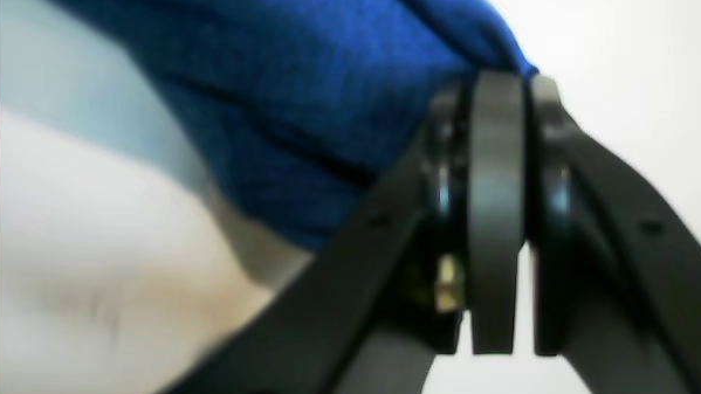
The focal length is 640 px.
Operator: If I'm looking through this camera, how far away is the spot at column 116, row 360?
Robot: Its depth is about 26.8 cm.
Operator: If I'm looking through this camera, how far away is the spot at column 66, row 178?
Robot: Its depth is about 26.2 cm.
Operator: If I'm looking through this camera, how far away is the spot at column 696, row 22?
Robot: Its depth is about 31.2 cm.
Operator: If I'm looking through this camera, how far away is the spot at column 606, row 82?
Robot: Its depth is about 30.3 cm.
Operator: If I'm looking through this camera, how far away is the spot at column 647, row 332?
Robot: Its depth is about 6.3 cm.
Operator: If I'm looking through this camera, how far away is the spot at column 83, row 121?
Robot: Its depth is about 26.2 cm.
